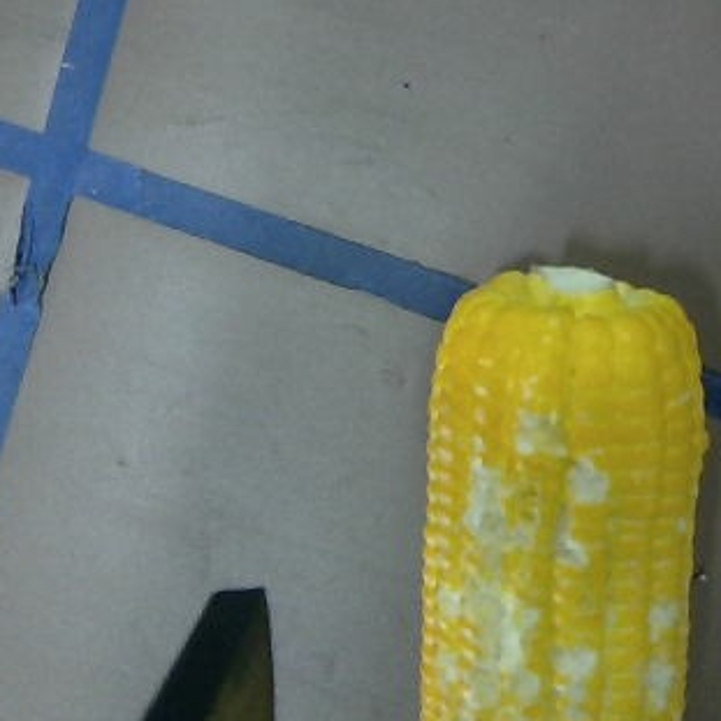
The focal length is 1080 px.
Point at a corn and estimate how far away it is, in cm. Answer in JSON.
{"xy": [562, 520], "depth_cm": 18.1}
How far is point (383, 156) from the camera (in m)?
0.224
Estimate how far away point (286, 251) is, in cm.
22.8
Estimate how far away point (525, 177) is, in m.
0.223
